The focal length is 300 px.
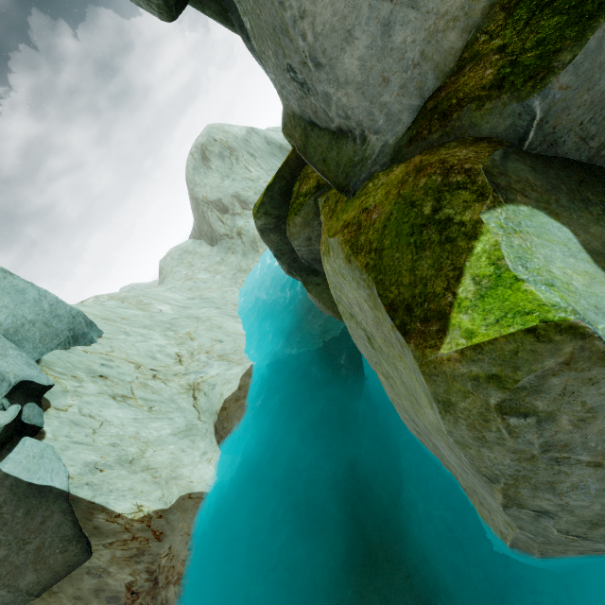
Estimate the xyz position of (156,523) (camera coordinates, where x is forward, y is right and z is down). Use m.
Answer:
(12.85, -6.20, 9.38)

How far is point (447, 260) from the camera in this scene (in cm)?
307

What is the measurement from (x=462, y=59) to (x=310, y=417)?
586 inches

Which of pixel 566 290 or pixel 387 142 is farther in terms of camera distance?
pixel 387 142

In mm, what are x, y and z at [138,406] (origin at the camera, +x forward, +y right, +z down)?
(15758, -8544, 5441)

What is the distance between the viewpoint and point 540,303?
241cm

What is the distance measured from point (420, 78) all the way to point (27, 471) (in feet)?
57.6

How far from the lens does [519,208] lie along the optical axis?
2891 mm

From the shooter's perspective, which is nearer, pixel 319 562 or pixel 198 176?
pixel 319 562

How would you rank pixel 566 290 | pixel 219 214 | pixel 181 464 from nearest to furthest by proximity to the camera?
pixel 566 290 → pixel 181 464 → pixel 219 214

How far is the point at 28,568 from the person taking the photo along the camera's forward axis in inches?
397

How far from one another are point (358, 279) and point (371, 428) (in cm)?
1054

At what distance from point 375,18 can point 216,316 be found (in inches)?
866

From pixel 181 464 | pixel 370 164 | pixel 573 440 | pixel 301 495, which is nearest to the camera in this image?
pixel 573 440

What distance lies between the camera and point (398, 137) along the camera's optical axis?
4.14 meters

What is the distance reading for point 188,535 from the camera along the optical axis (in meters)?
12.5

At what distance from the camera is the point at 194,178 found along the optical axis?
38.5m

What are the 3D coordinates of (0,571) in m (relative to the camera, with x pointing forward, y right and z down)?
(9.59, -9.57, 8.52)

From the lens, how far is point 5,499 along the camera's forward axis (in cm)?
1069

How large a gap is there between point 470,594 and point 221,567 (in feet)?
28.3

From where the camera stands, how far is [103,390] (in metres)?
15.4

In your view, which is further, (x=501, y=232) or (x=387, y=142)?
(x=387, y=142)

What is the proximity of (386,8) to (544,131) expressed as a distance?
2.25m
